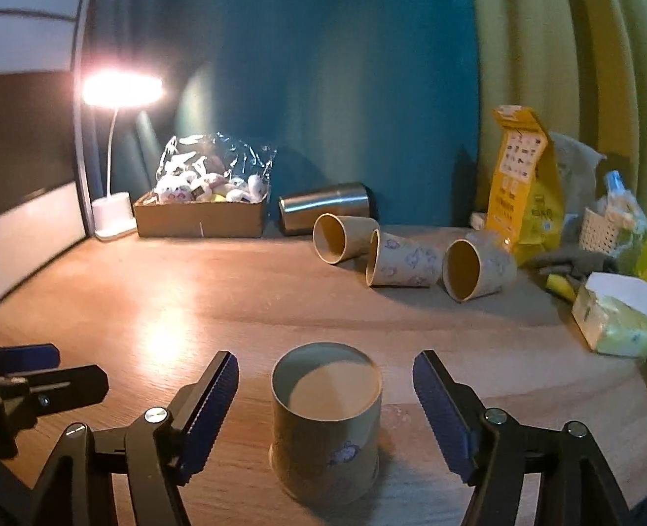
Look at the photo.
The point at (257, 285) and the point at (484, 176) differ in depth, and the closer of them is the point at (257, 285).
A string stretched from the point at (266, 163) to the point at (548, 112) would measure sixty-three centimetres.
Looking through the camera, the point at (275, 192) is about sixty-two centimetres away.
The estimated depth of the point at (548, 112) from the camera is forty-seven centimetres.
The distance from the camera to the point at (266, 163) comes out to fifty-eight centimetres.
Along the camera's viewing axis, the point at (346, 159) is fifty-nine centimetres out.
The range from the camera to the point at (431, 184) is sixty centimetres.
